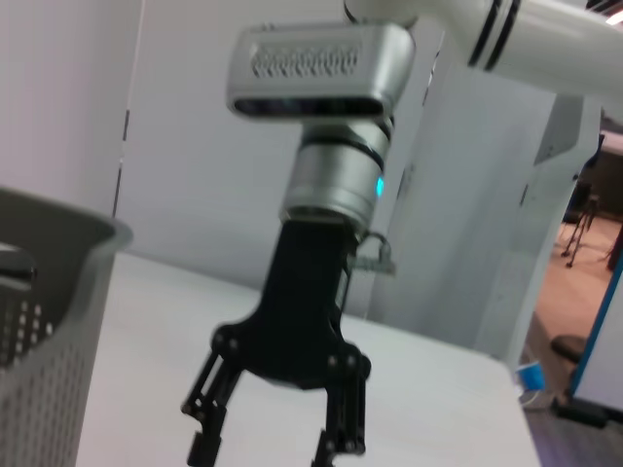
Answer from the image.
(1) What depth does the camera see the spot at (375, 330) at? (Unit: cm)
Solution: 80.0cm.
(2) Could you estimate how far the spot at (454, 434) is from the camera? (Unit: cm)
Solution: That's 58.8cm.
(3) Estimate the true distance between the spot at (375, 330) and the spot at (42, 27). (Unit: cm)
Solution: I'd say 54.5cm.
